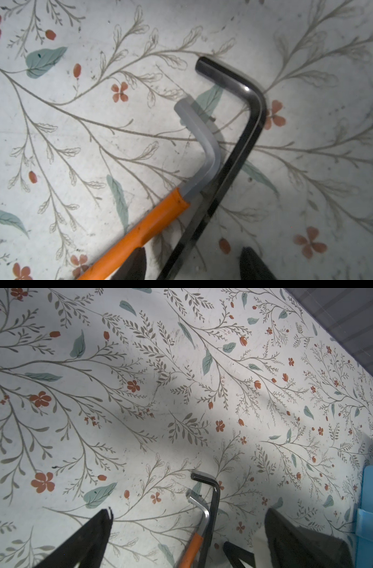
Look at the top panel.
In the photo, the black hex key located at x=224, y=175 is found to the right of the gripper.
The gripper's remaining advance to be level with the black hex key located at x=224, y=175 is 20 millimetres.
